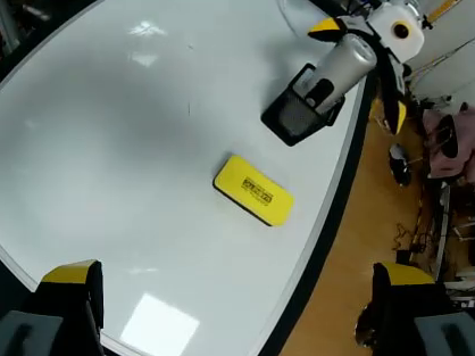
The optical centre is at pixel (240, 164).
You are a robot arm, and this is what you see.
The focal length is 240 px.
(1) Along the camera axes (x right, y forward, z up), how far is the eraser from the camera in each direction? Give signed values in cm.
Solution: (2.3, 31.3, -3.5)
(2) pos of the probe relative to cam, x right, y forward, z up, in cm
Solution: (12.2, 26.1, 10.5)
